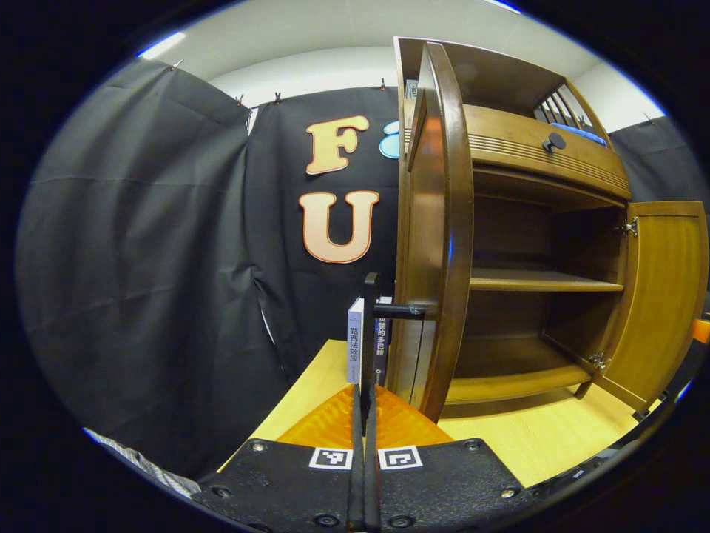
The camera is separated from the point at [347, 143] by 61 centimeters.
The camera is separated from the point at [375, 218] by 62 centimeters.
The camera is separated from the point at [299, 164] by 64 centimeters.
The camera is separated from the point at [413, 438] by 7 centimeters.
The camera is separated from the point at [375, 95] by 57 centimeters.
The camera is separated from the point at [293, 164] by 64 centimeters.
